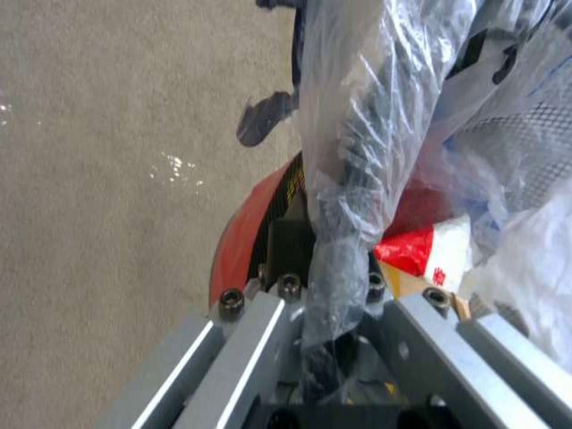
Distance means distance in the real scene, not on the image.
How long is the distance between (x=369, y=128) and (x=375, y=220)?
0.066 ft

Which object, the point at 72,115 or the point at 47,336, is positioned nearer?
the point at 47,336

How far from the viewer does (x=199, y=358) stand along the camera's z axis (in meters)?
0.07

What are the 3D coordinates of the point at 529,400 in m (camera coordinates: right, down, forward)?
(0.051, 0.030, 0.061)

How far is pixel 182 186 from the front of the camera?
20.25 inches

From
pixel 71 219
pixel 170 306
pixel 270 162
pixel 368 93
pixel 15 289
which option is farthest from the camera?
pixel 270 162

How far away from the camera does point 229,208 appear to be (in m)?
0.59

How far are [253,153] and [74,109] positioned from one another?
0.34m

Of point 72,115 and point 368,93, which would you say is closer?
point 368,93

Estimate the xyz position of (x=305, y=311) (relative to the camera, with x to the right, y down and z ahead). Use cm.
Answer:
(0.6, 2.2, 8.7)

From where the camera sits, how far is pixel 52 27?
40.5cm

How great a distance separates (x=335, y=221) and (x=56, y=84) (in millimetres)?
479

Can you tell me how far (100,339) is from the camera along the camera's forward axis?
0.39 meters

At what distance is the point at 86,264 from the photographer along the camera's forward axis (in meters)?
0.39

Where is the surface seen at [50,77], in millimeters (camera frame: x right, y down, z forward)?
(-324, -139, 395)

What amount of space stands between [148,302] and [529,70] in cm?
47.4

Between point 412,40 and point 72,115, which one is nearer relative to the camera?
point 412,40

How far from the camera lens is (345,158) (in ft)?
0.27

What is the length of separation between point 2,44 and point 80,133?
109 millimetres

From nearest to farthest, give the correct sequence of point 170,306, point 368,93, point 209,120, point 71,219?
point 368,93 → point 71,219 → point 170,306 → point 209,120

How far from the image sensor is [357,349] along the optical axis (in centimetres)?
9.2

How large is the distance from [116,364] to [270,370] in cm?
42.1

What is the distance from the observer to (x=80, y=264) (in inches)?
15.23
